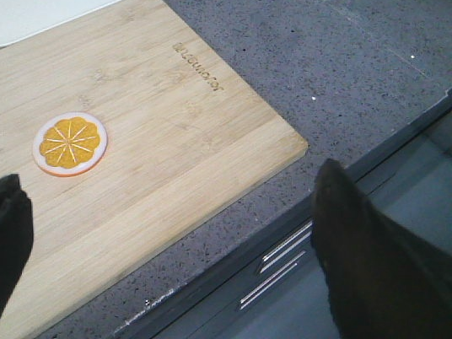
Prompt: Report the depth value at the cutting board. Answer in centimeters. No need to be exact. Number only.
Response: 33

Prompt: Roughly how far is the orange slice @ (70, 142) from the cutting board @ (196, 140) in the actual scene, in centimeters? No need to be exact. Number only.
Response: 10

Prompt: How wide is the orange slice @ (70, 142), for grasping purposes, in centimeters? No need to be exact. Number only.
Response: 6

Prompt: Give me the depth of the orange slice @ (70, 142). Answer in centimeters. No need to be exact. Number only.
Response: 33

